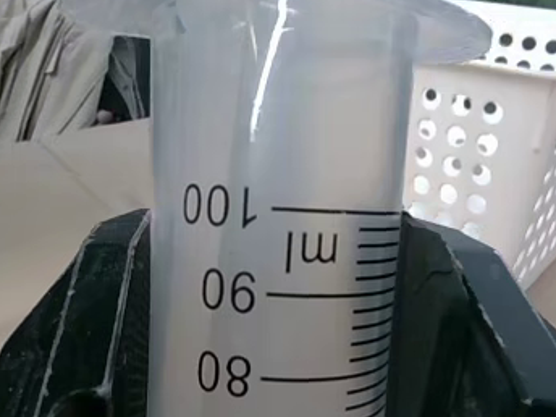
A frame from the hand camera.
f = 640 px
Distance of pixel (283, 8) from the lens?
7.7 cm
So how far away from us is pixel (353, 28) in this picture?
7.9 cm
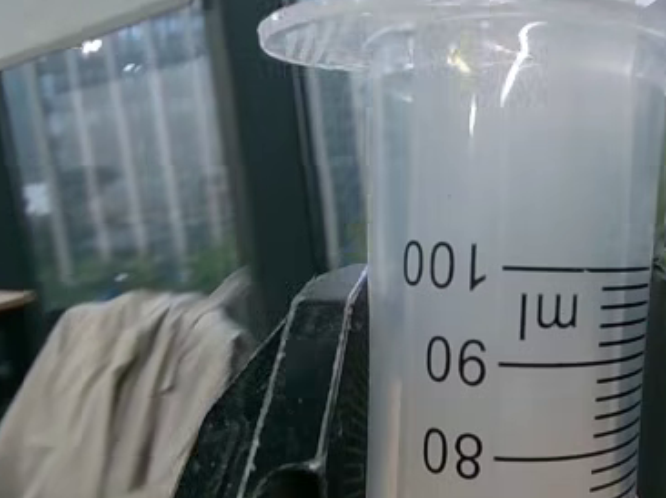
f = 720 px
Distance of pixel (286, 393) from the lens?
6.7 cm
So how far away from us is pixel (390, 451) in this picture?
8.0 cm
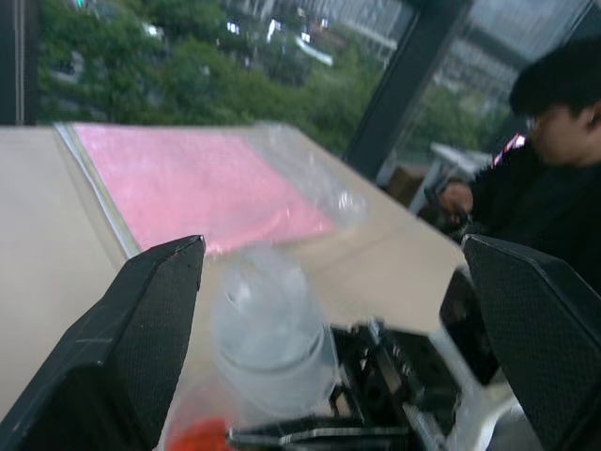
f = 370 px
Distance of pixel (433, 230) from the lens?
79.9 cm
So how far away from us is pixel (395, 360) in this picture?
16.8 cm
